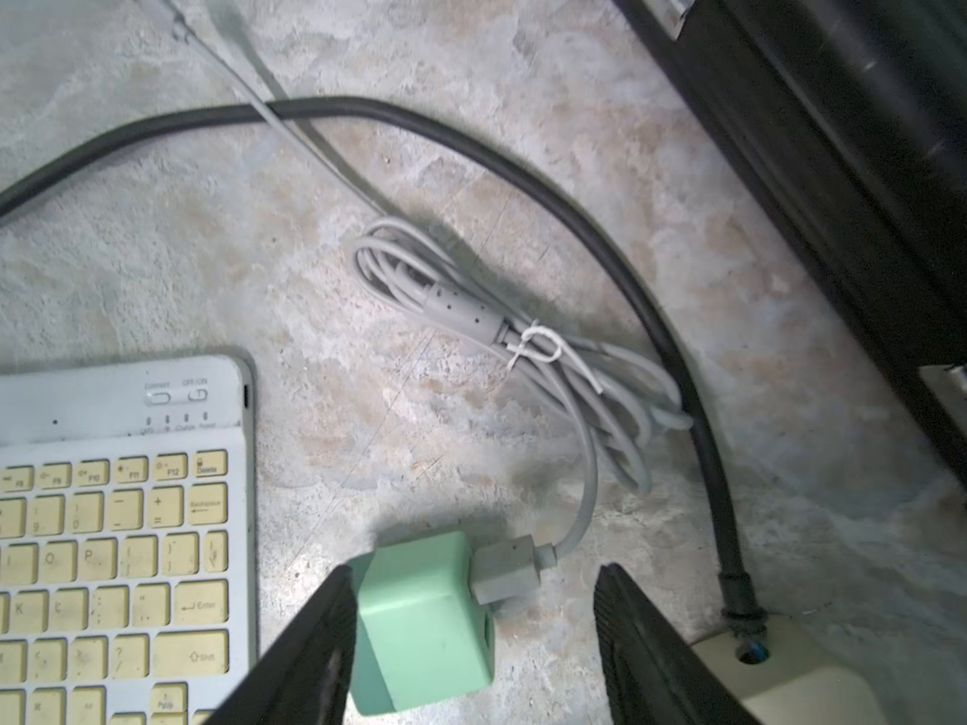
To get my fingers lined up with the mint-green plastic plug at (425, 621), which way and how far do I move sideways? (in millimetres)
Left: 14 millimetres
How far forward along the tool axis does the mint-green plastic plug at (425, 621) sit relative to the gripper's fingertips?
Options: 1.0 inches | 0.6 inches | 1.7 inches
0.6 inches
